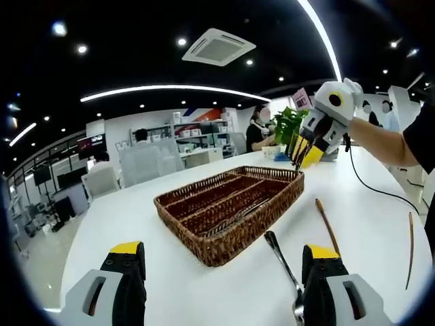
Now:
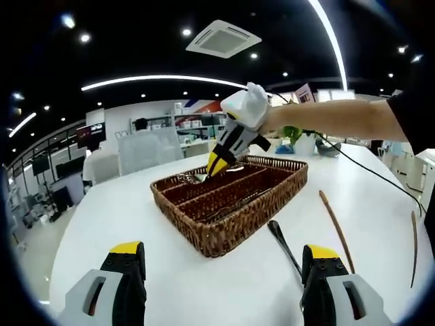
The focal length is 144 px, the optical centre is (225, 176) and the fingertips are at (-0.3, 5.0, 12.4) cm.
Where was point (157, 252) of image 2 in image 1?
[161, 263]
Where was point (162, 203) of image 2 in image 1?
[165, 218]
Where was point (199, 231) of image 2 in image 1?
[201, 244]
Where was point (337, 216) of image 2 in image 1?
[332, 225]
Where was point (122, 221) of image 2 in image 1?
[127, 234]
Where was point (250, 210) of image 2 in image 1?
[247, 223]
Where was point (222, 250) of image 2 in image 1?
[222, 260]
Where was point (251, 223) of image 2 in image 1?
[249, 235]
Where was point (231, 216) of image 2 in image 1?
[229, 230]
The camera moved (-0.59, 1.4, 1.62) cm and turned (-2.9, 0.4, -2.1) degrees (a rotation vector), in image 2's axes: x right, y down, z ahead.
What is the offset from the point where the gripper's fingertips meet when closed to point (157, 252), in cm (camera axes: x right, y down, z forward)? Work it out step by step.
Same point in image 1: (161, 263)
Lens distortion: too large to triangulate
Depth by eye ~ 16.8 cm
Right of the camera ~ -9.8 cm
Down from the camera ~ 10.9 cm
Offset = (right, down, depth) - fingertips = (-9.8, 10.9, 16.8) - (-0.3, 5.0, 12.4) = (-9.5, 5.9, 4.4) cm
Would the fingertips close on that exact spot? no
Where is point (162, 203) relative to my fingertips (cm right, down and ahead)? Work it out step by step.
Same point in image 1: (165, 218)
Lens distortion: small
Without the rotation = (165, 218) rotated by (2.9, -0.4, 2.1) degrees = (163, 208)
Shift in y = 208 - 203 = 5 px, too small to triangulate
Depth by eye ~ 25.2 cm
Right of the camera ~ -12.1 cm
Down from the camera ~ 5.2 cm
Offset = (right, down, depth) - fingertips = (-12.1, 5.2, 25.2) - (-0.3, 5.0, 12.4) = (-11.8, 0.2, 12.8) cm
Would the fingertips close on that exact spot? no
